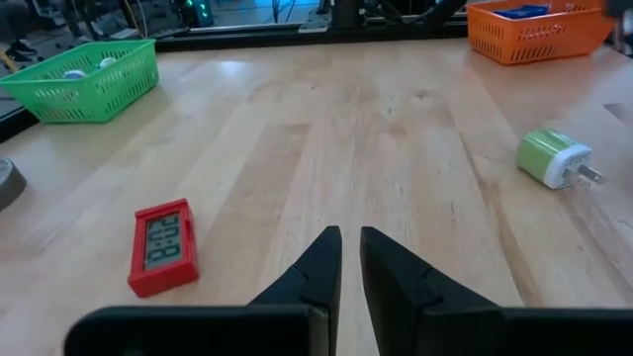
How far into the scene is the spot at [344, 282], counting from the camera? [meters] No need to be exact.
around 0.18 meters

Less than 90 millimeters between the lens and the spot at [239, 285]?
no

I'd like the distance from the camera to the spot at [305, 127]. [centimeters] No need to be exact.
around 32 centimeters

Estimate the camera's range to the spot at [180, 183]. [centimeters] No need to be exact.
around 26 centimeters

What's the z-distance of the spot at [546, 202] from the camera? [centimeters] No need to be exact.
around 21 centimeters

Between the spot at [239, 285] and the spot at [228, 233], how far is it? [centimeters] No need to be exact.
around 4 centimeters

